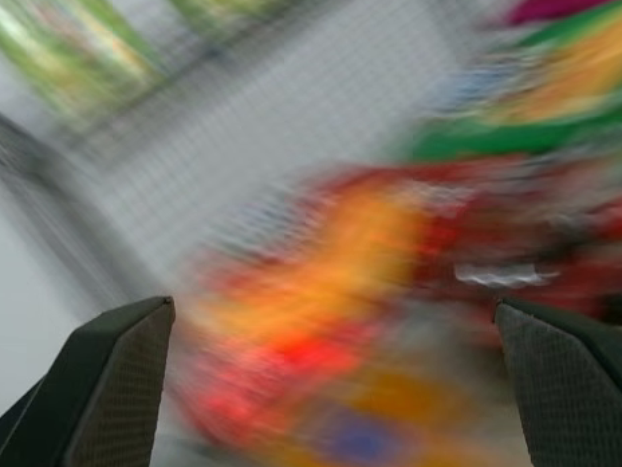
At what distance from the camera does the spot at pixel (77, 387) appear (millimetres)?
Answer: approx. 65 mm
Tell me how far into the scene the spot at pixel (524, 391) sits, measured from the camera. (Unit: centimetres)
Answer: approx. 9.8 cm
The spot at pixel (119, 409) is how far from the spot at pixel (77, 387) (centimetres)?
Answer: approx. 0.9 cm
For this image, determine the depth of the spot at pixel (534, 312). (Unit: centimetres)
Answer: approx. 9.7 cm
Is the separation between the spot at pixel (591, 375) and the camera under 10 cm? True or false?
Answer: true
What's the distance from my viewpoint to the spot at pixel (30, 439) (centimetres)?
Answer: approx. 5.8 cm
